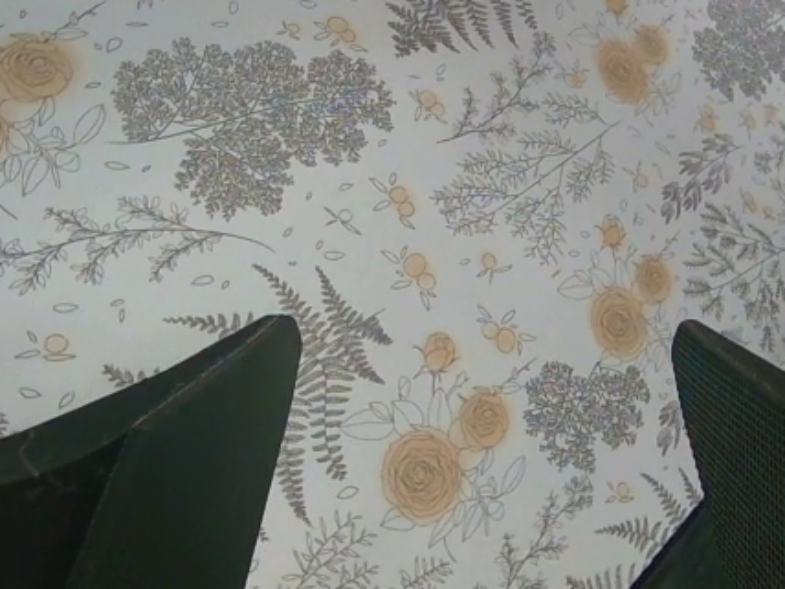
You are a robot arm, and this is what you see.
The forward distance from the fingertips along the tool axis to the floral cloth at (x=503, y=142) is 22 centimetres.
